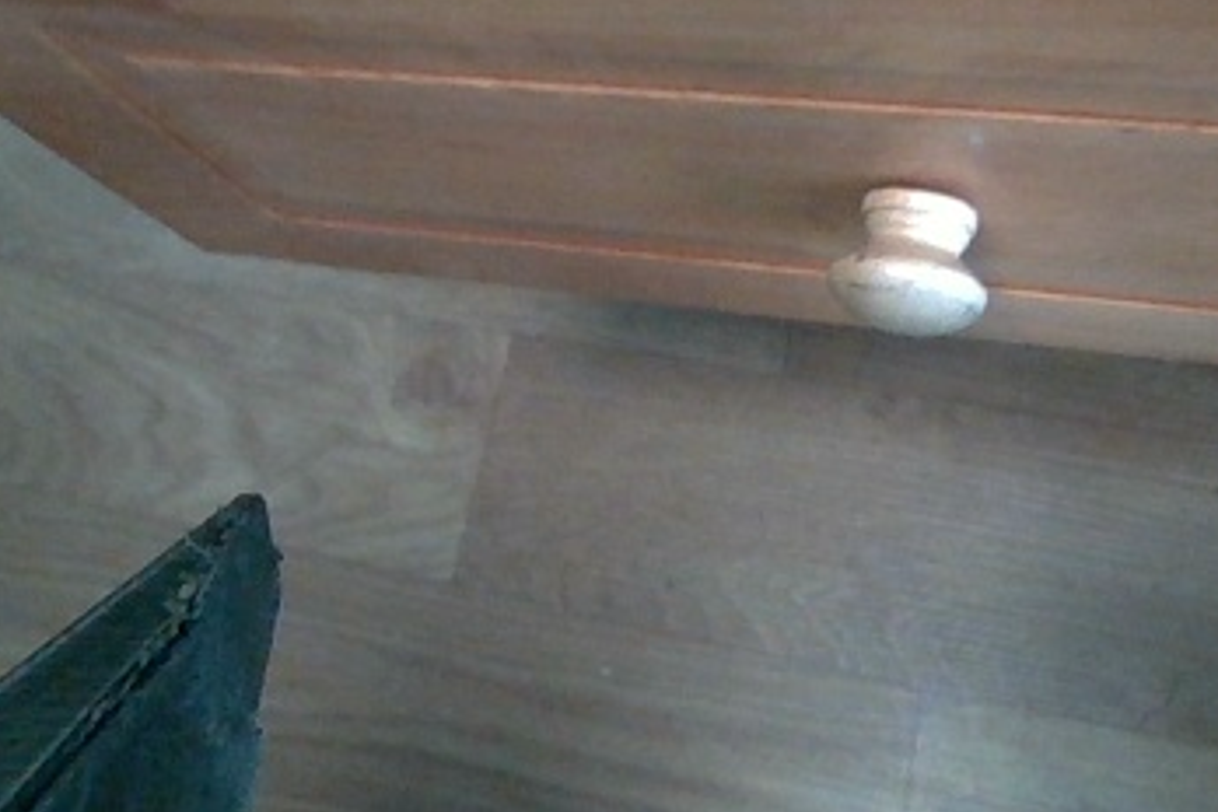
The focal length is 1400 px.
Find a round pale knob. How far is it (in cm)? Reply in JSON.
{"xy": [908, 288], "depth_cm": 21.2}
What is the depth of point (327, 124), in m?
0.252
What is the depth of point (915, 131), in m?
0.203
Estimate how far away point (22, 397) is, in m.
0.680
